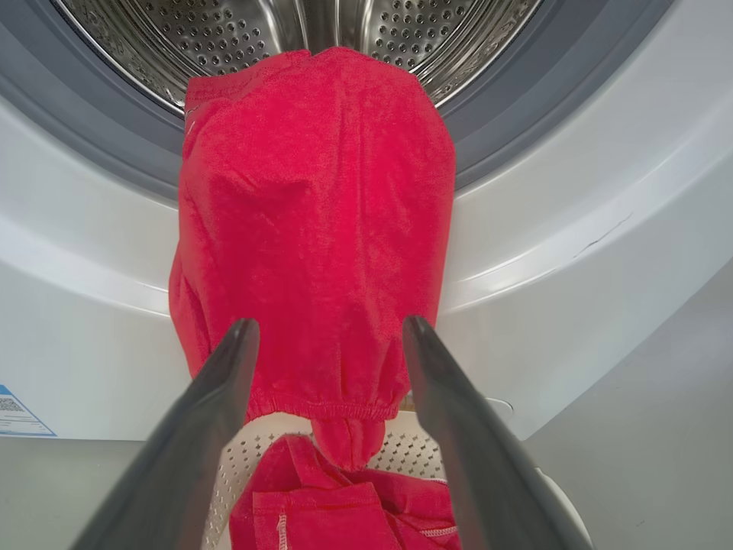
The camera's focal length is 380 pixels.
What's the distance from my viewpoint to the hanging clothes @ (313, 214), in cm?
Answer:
It's roughly 17.5 centimetres from the lens.
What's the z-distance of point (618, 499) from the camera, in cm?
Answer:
Its depth is about 44.8 centimetres.
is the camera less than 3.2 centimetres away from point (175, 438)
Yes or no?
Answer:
no
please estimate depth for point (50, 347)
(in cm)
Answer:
It's 25.7 centimetres away.
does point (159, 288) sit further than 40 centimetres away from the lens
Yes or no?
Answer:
no
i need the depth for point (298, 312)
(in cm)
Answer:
The depth is 19.8 centimetres.
